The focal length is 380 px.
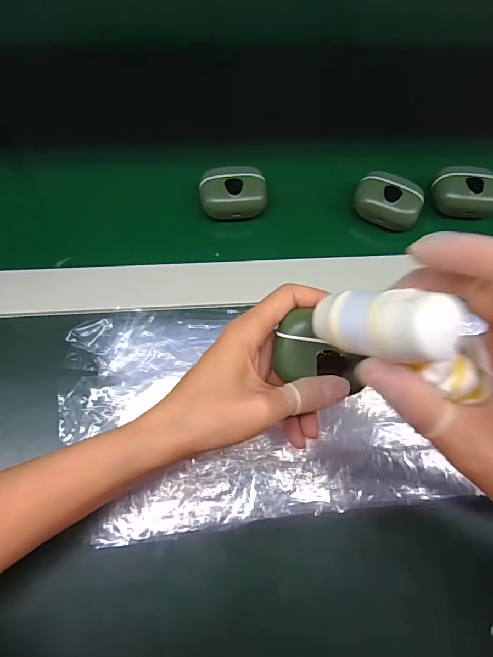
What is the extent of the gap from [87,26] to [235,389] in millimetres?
805

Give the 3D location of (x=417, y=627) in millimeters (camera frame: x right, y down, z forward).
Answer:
(115, 201, 259)

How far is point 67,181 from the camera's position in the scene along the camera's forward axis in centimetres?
80.8

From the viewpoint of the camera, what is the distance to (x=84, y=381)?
289 mm

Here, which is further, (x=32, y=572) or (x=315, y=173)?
(x=315, y=173)

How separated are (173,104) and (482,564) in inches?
37.76

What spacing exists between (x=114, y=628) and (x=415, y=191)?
39.8 cm

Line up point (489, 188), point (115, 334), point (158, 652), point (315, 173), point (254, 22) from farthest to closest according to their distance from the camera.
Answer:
point (315, 173), point (254, 22), point (489, 188), point (115, 334), point (158, 652)

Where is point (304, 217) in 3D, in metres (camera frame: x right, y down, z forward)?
(0.163, -0.311, 1.074)

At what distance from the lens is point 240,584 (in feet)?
0.828

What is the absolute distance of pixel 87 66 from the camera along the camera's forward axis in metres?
0.735

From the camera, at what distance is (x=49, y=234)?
2.664 ft

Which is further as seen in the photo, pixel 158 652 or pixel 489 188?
pixel 489 188

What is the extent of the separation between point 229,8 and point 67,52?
33.3 centimetres

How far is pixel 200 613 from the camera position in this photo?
245 mm

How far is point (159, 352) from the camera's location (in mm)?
293

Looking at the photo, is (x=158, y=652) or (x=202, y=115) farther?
(x=202, y=115)

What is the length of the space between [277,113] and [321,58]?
143 mm

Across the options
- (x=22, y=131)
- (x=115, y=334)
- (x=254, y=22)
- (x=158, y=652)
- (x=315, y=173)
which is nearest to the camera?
(x=158, y=652)

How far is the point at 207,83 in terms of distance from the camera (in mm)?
867

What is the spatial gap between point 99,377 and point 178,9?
0.800m

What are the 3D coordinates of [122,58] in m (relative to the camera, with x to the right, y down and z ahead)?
(-0.245, -0.534, 0.760)

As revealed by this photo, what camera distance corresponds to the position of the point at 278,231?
1100 millimetres
